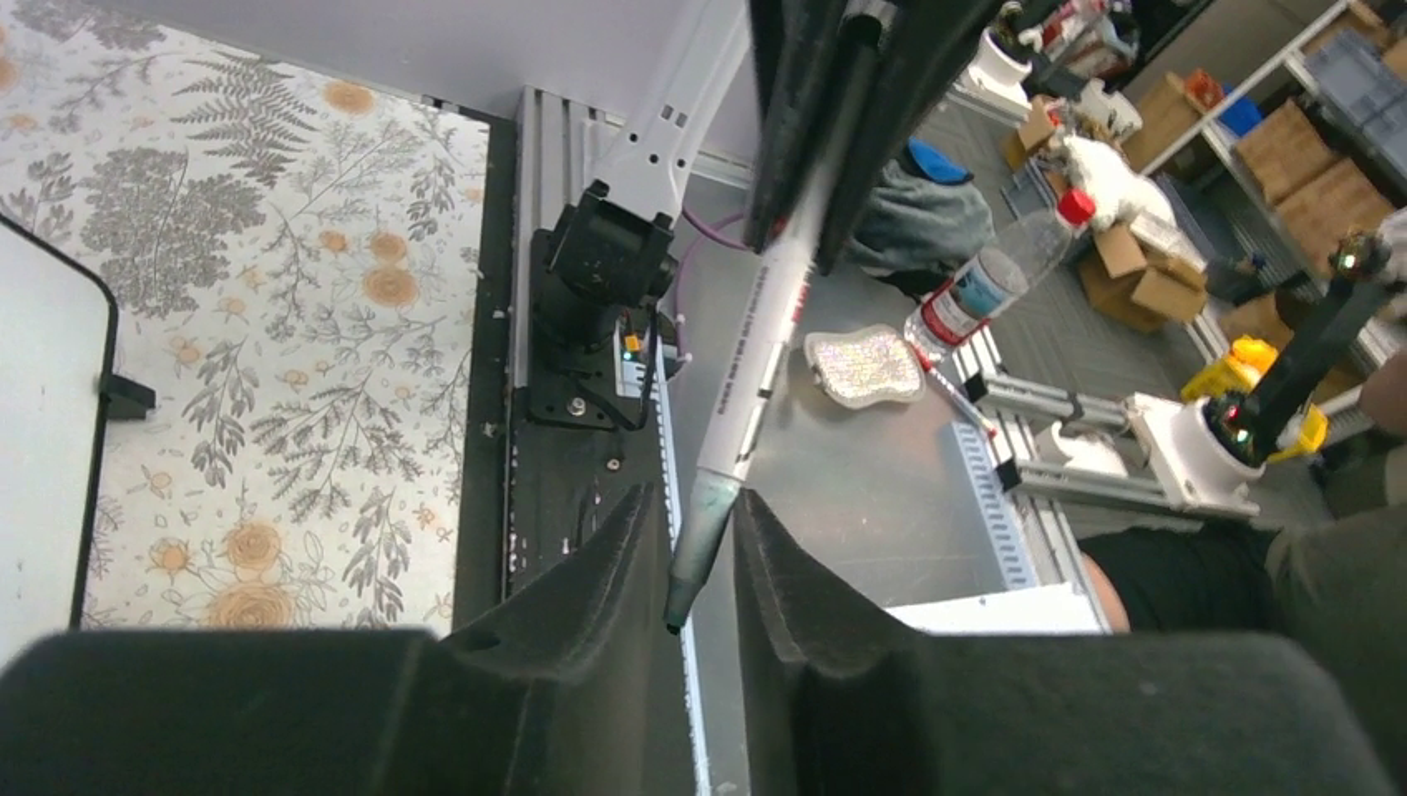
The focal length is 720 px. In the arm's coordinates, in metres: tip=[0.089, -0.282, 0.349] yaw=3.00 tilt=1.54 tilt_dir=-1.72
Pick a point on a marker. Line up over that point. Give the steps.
Marker: pixel (778, 286)
Going straight down, the gripper lands at: (696, 495)
Error right in the picture ≈ -0.001 m
Error up in the picture ≈ 0.024 m
Picture right, in the arm's axes = (cos(yaw), sin(yaw)) = (cos(3.00), sin(3.00)) = (-0.990, 0.141)
Picture up, in the arm's axes = (-sin(yaw), cos(yaw)) = (-0.141, -0.990)
Move = error right × picture right + error up × picture up = -0.001 × (-0.990, 0.141) + 0.024 × (-0.141, -0.990) = (-0.002, -0.024) m
Goal = tip + move = (0.089, -0.282) + (-0.002, -0.024) = (0.087, -0.306) m
Distance to move = √((-0.002)² + (-0.024)²) = 0.024 m
Lined up before moving (within 0.02 m)? 0.024 ≥ 0.02, so no
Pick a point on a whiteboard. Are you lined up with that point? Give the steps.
Whiteboard: pixel (55, 299)
Going straight down, the gripper lands at: (696, 495)
Error right in the picture ≈ -0.262 m
Error up in the picture ≈ 0.202 m
Picture right, in the arm's axes = (cos(yaw), sin(yaw)) = (cos(3.00), sin(3.00)) = (-0.990, 0.141)
Picture up, in the arm's axes = (-sin(yaw), cos(yaw)) = (-0.141, -0.990)
Move = error right × picture right + error up × picture up = -0.262 × (-0.990, 0.141) + 0.202 × (-0.141, -0.990) = (0.231, -0.237) m
Goal = tip + move = (0.089, -0.282) + (0.231, -0.237) = (0.320, -0.519) m
Distance to move = √(0.231² + (-0.237)²) = 0.331 m
Lined up (within 0.02 m)? 0.331 ≥ 0.02, so no
